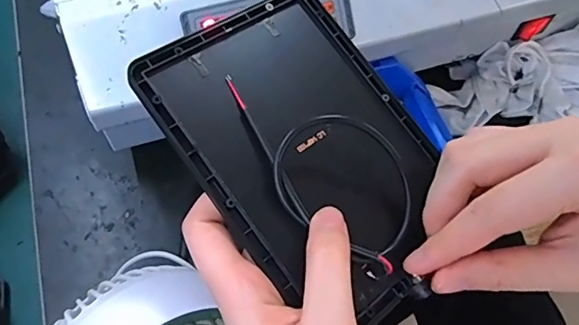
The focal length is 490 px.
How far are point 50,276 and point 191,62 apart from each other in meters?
0.242

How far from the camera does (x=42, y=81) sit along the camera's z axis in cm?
45.6

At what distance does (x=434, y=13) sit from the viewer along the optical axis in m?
0.362

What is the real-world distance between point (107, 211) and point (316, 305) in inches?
10.65

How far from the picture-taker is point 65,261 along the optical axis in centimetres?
38.3

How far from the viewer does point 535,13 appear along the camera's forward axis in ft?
1.317

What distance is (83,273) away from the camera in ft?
1.241

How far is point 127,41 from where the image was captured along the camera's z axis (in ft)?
1.021

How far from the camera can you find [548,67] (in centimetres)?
45.0

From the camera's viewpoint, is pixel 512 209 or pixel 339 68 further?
pixel 339 68

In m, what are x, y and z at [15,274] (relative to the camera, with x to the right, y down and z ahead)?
(-0.228, 0.093, 0.393)

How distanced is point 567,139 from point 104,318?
22.6 centimetres

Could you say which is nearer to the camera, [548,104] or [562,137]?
[562,137]

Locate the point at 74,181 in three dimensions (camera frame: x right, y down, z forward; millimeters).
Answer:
(-188, 16, 415)

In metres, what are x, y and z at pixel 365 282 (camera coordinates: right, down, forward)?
(0.035, 0.056, 0.231)

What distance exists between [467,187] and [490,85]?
269 mm

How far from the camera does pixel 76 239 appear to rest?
0.391 m

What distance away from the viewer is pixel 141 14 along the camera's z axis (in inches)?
12.18

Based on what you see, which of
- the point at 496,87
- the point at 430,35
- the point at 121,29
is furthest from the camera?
the point at 496,87

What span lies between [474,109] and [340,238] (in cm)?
29.0

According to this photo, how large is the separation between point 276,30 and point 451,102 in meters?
0.240

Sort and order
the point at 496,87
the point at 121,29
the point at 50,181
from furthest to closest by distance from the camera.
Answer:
the point at 496,87, the point at 50,181, the point at 121,29

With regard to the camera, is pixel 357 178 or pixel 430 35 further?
pixel 430 35
